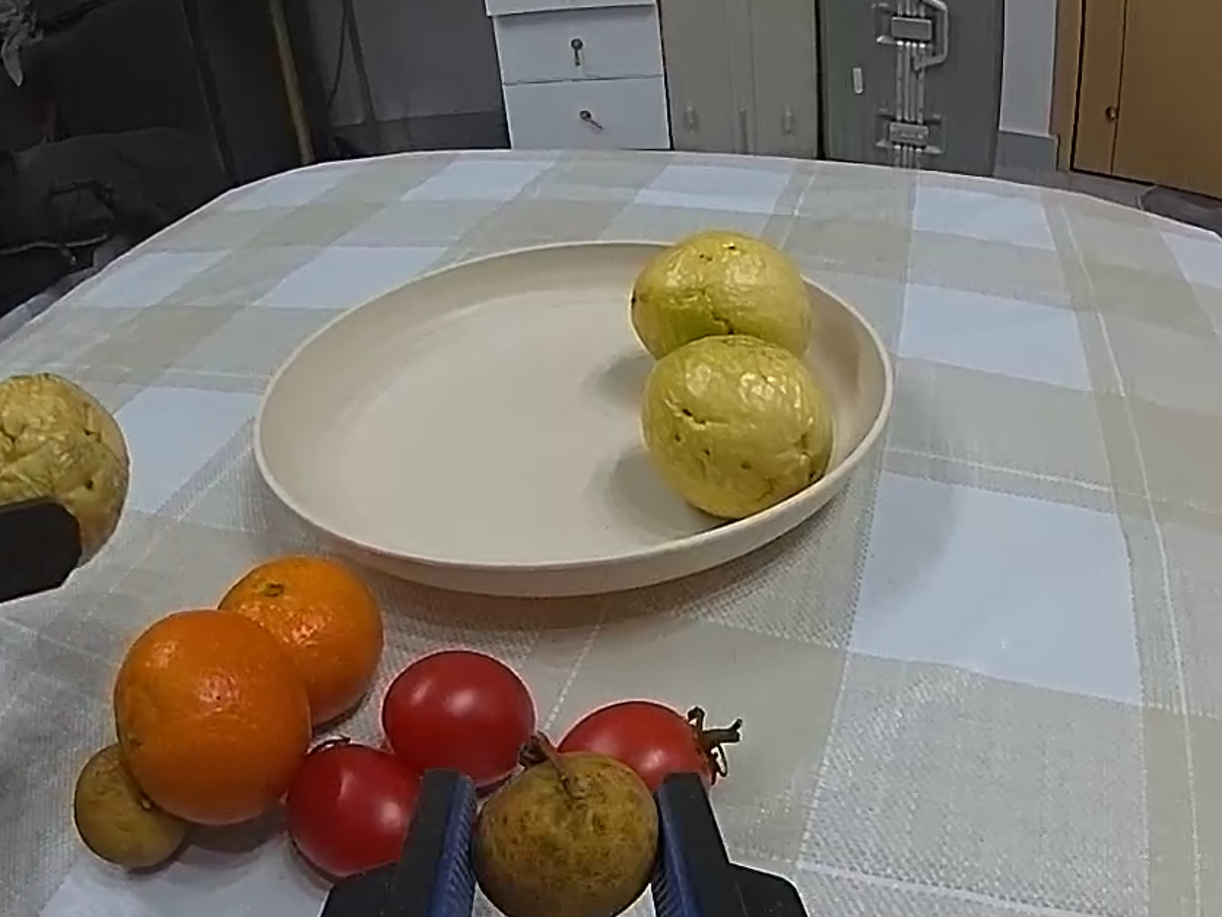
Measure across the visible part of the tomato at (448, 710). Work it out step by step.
True span ≈ 3.0 cm
Edge pixels: (386, 693), (532, 734)
Span in pixels = √((532 - 386)² + (734 - 693)²) = 152 px
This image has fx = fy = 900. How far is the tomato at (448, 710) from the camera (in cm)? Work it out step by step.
Distance from the camera = focal length × true span / span in pixels = 900 × 3.0 / 152 = 17.8 cm
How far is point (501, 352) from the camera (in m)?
0.326
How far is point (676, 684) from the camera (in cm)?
20.5
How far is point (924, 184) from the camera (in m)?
0.453
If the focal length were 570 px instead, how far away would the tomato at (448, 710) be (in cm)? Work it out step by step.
Distance from the camera = focal length × true span / span in pixels = 570 × 3.0 / 152 = 11.2 cm
